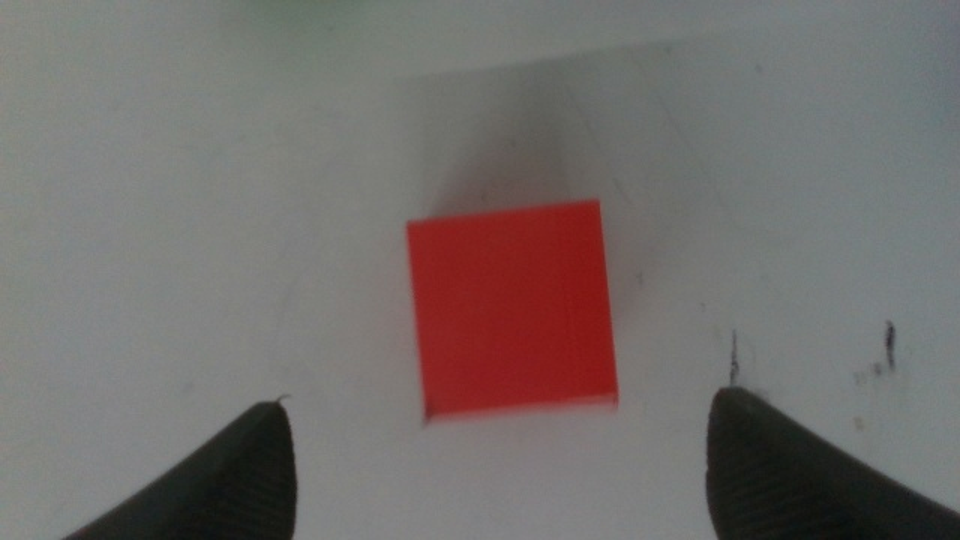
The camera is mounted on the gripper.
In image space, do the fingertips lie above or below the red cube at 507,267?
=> In the photo, the fingertips are below the red cube at 507,267.
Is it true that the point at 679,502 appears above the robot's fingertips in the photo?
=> No.
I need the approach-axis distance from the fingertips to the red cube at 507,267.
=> About 6.6 cm, forward only.
